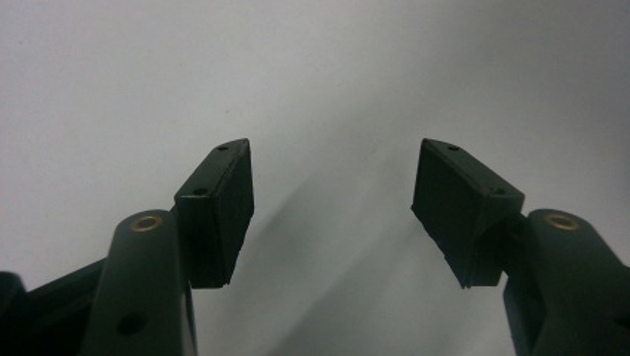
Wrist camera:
pixel x=421, y=92 depth estimate: 5.7 inches
range delta pixel x=272, y=20 minus pixel x=499, y=318: 2.5 inches
camera range to pixel x=192, y=181: 3.0 inches
pixel x=433, y=76 distance from pixel x=272, y=20: 3.4 inches
